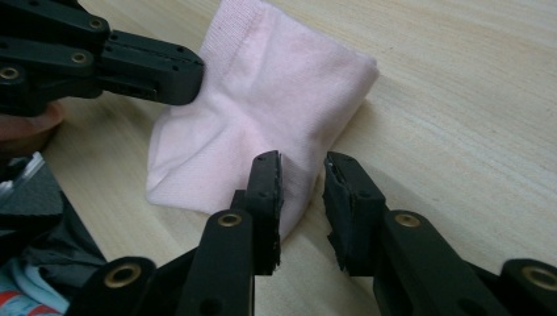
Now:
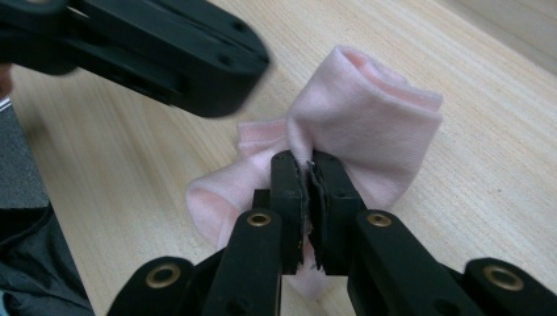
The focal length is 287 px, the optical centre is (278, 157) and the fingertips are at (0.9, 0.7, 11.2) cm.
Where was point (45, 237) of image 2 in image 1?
[64, 223]
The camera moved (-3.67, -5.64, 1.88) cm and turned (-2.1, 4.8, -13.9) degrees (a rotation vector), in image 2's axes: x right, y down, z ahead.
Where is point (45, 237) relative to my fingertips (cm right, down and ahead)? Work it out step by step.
Match in image 1: (64, 223)
Lens distortion: small
With the camera's turn undone = (64, 223) rotated by (2.1, -4.8, 13.9) degrees = (16, 157)
Shift in y = 157 − 237 = -80 px
Pixels from centre = 157 − 157 = 0 px
Depth = (focal length × move down − pixels from centre × move ahead) ÷ shift = (287 × (-5.64) − 0 × 1.88) ÷ (-80) = (-1618.68 − 0) ÷ (-80) = -1618.68 ÷ (-80) = 20.2 cm
Right of the camera ≈ -16.6 cm
Down from the camera ≈ 5.7 cm
From the fingertips = (right, down, depth) − fingertips = (-16.6, 5.7, 20.2) − (0.9, 0.7, 11.2) = (-17.5, 5.0, 9.0) cm
Would the fingertips close on that exact spot? no
